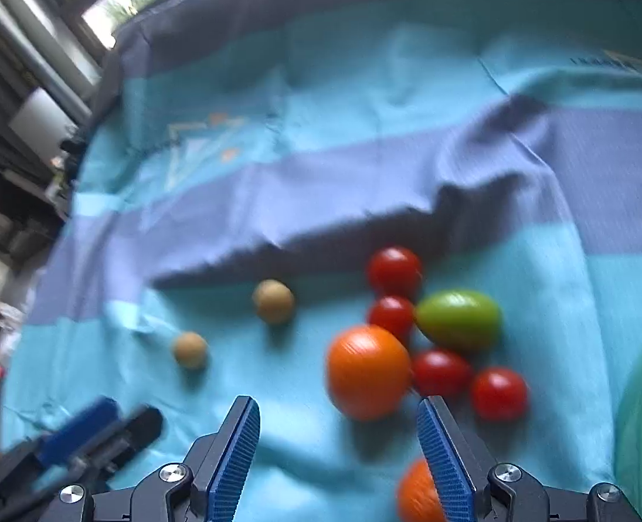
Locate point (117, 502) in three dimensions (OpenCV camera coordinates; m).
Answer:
(-0.047, 0.052, 0.058)

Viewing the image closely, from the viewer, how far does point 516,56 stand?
31.5cm

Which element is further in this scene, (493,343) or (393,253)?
(393,253)

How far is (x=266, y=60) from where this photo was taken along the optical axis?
432 mm

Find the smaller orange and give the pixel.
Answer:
(420, 501)

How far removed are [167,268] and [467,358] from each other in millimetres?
229

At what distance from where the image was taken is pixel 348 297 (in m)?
0.226

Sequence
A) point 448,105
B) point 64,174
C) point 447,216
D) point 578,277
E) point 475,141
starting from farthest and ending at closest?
point 64,174 > point 448,105 > point 475,141 > point 447,216 > point 578,277

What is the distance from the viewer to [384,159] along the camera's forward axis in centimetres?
28.9

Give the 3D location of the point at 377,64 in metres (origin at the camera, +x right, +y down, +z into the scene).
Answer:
(0.061, -0.228, 0.370)

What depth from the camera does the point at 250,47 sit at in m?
0.435

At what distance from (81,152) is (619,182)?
779 mm

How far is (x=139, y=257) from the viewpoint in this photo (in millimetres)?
353

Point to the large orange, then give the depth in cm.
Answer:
[368,372], 15.4 cm

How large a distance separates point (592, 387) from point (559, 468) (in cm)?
3.7

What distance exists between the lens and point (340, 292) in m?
0.229

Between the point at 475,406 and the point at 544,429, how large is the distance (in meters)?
0.035

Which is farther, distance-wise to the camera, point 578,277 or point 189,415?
point 189,415

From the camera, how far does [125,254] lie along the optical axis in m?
0.366
